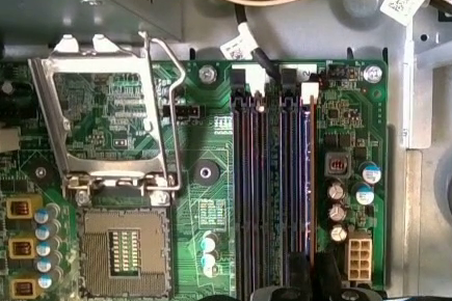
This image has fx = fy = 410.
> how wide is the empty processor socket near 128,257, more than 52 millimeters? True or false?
false
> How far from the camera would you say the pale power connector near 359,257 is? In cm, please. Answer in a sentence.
Looking through the camera, the pale power connector near 359,257 is about 17.6 centimeters away.
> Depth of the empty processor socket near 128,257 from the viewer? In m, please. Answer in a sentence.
The empty processor socket near 128,257 lies at roughly 0.187 meters from the camera.
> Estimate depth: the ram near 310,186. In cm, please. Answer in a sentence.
From the viewpoint of this photo, the ram near 310,186 is 16.5 centimeters away.
